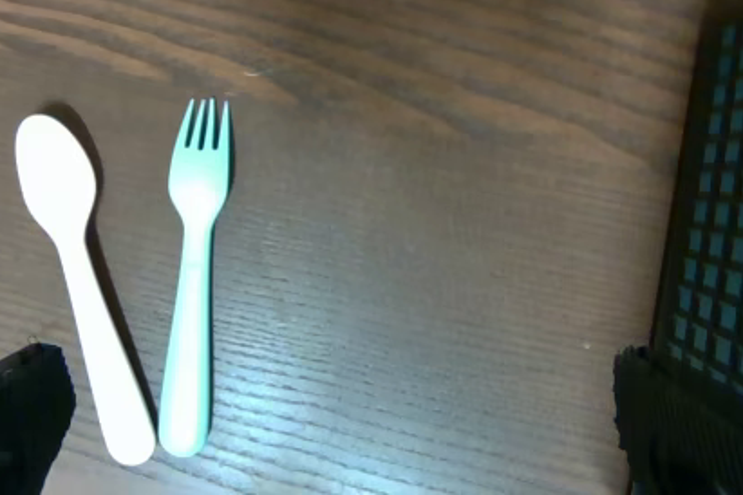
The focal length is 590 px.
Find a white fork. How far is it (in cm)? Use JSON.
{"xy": [199, 161], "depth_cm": 25.6}
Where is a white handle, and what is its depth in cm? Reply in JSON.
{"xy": [183, 412], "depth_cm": 26.0}
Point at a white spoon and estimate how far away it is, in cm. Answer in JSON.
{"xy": [55, 170], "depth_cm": 25.9}
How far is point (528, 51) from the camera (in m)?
0.265
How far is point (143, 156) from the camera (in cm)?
26.7
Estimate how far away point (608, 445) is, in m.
0.263
